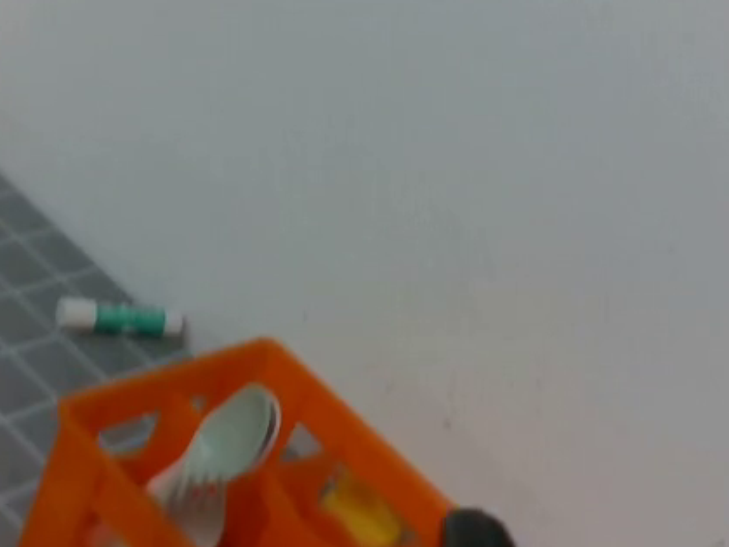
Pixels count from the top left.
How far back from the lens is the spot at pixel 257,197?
About 62.8 centimetres.
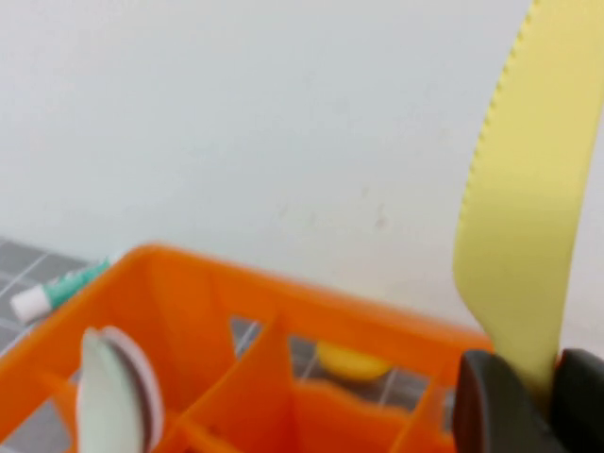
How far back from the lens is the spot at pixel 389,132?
About 28.1 centimetres.
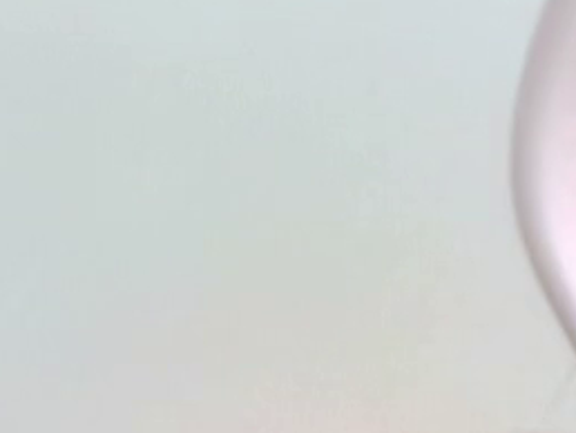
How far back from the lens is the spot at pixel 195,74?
About 39.8 centimetres.
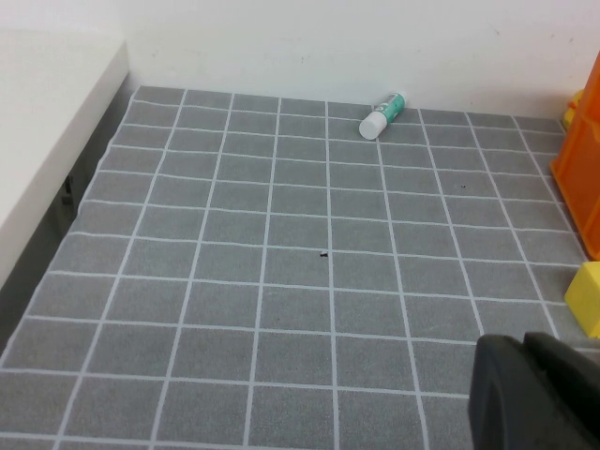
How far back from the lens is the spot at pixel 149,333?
About 33.2 centimetres.
